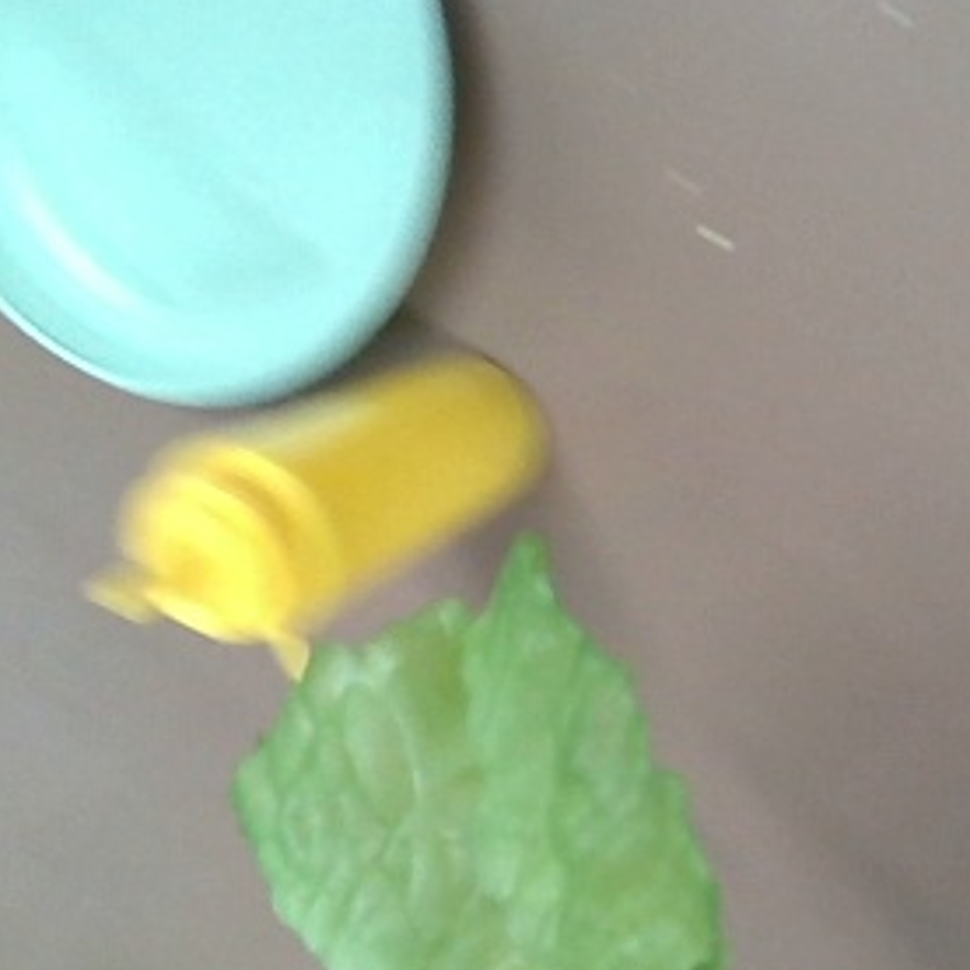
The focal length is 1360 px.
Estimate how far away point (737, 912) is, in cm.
48.2
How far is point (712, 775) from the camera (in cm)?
46.4
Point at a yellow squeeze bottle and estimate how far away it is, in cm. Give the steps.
Position in the image: (257, 527)
Opposite edges: (253, 421), (376, 578)
Size in the image = sqrt((376 - 253)**2 + (578 - 421)**2) = 199 px
Physical size ~ 4.8 cm
Depth = focal length * physical size / size in the image = 1360 * 4.8 / 199 = 32.8 cm
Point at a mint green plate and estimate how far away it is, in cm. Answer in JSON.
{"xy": [155, 54], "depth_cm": 41.9}
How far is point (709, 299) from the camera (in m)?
0.40
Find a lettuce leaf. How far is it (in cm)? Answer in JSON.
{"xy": [467, 831], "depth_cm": 14.4}
